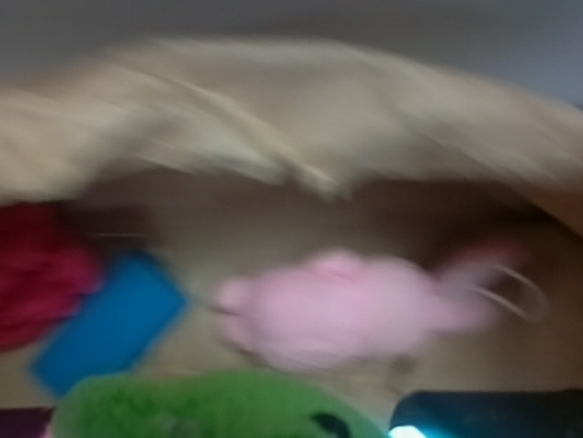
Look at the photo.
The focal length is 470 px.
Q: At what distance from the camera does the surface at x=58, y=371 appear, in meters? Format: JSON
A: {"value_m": 0.179}
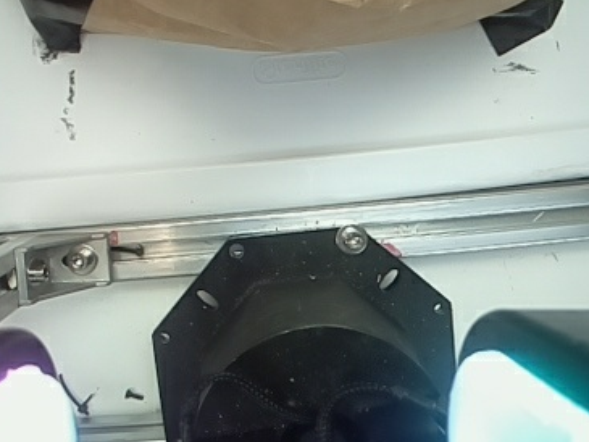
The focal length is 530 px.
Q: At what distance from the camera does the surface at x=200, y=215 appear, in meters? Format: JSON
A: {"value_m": 0.291}
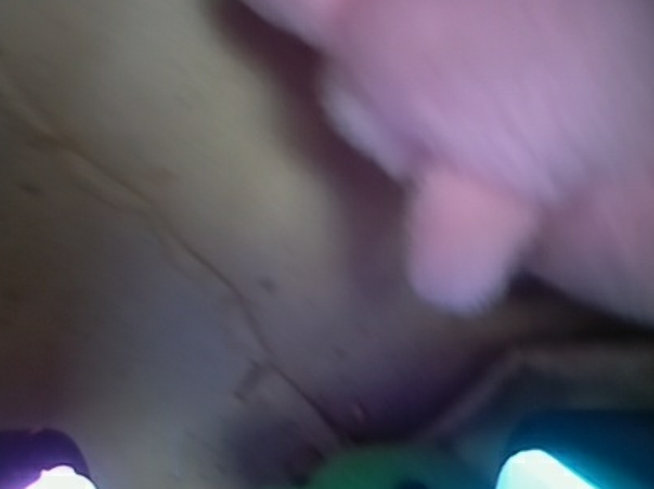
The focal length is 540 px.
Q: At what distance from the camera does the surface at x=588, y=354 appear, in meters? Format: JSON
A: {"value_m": 0.089}
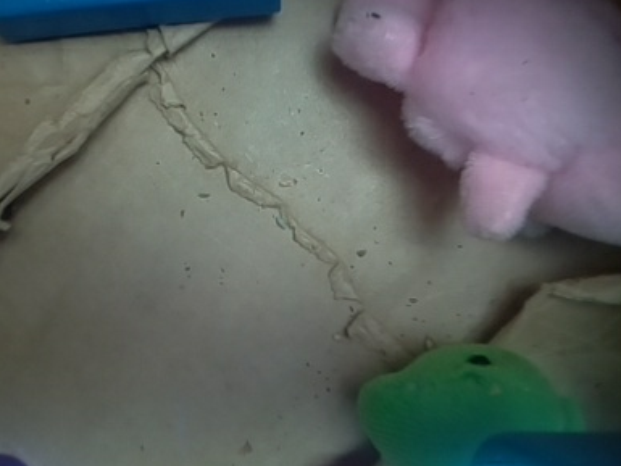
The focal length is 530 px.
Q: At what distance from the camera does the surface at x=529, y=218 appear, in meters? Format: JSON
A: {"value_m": 0.121}
